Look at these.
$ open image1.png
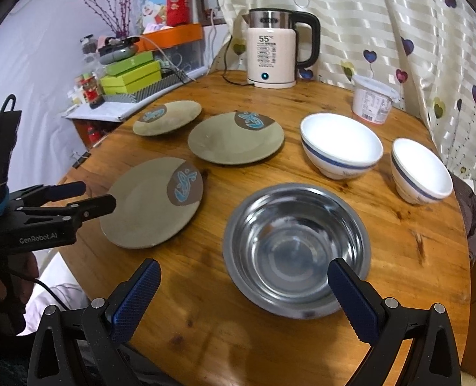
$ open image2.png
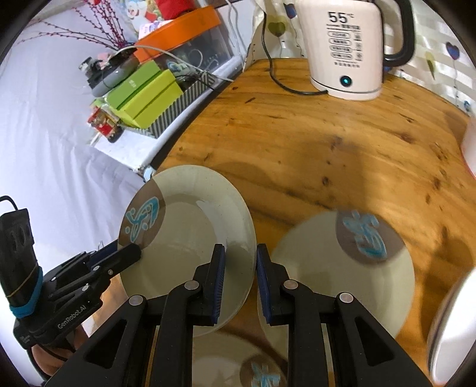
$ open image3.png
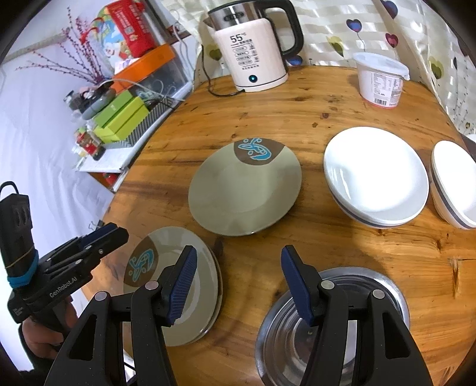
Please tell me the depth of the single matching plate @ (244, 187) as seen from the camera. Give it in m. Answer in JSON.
{"result_m": 0.234}

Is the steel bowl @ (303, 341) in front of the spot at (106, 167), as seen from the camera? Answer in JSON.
{"result": true}

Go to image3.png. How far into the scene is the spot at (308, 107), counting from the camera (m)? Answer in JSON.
{"result_m": 0.287}

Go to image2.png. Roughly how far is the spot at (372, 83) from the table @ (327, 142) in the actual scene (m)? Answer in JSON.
{"result_m": 0.152}

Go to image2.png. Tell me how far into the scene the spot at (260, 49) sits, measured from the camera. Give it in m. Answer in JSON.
{"result_m": 0.347}

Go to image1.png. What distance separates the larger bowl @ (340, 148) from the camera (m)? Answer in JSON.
{"result_m": 0.247}

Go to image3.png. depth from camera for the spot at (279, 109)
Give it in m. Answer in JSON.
{"result_m": 0.310}

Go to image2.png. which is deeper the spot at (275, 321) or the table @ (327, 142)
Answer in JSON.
{"result": "table @ (327, 142)"}

